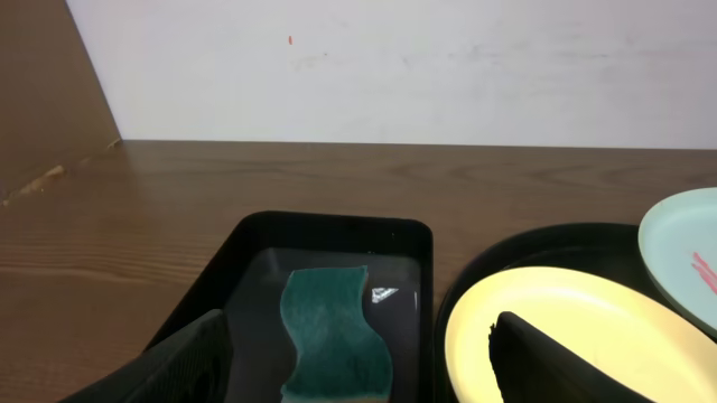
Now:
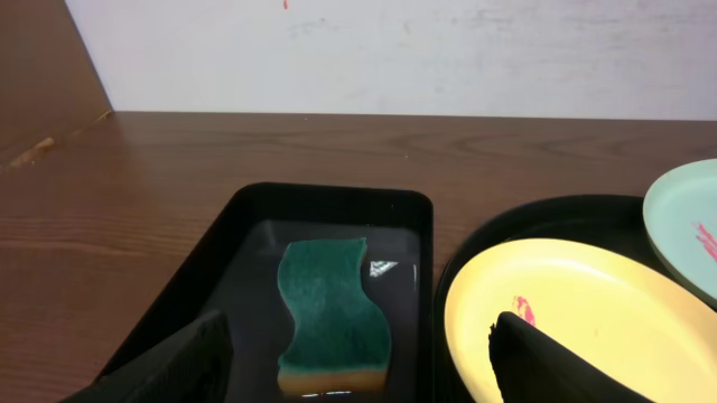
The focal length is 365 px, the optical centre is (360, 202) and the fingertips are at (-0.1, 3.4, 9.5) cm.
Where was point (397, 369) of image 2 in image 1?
[398, 399]
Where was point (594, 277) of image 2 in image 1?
[592, 305]
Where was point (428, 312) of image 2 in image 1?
[429, 342]
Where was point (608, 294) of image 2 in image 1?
[607, 323]
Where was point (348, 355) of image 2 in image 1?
[350, 384]
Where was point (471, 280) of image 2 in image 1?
[471, 308]
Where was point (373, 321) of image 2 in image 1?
[374, 350]
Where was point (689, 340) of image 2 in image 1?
[689, 370]
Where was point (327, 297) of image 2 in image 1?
[330, 325]
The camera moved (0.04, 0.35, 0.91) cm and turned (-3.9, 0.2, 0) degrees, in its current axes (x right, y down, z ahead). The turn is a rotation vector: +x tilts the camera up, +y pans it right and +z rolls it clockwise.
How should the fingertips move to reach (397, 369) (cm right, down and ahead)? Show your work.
In image 1: (398, 399)
Lens distortion: small
Without the rotation = (398, 399) rotated by (3.9, -0.2, 0) degrees = (395, 368)
Disparity in x = 395 − 397 = -2 px, too small to triangulate
Estimated depth ≈ 24.2 cm
Right of the camera = (x − centre x) × depth / focal length = (397 − 360) × 24.2 / 365 = 2.5 cm
Down from the camera = (y − centre y) × depth / focal length = (369 − 202) × 24.2 / 365 = 11.1 cm
Offset = (right, down, depth) − fingertips = (2.5, 11.1, 24.2) − (-0.1, 3.4, 9.5) = (2.6, 7.7, 14.7) cm
Between the fingers? no
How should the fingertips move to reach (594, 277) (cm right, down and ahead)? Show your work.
In image 1: (592, 305)
Lens distortion: small
Without the rotation = (592, 305) rotated by (3.9, -0.2, 0) degrees = (586, 278)
Disparity in x = 586 − 594 = -8 px, too small to triangulate
Estimated depth ≈ 28.6 cm
Right of the camera ≈ 18.5 cm
Down from the camera ≈ 6.0 cm
Offset = (right, down, depth) − fingertips = (18.5, 6.0, 28.6) − (-0.1, 3.4, 9.5) = (18.6, 2.6, 19.1) cm
Between the fingers? no
